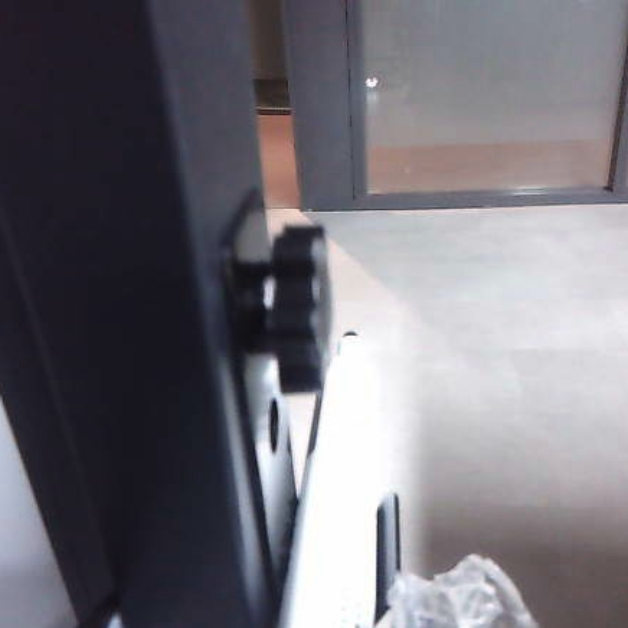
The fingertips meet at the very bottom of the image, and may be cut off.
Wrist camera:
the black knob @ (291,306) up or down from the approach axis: up
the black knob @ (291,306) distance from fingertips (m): 0.045
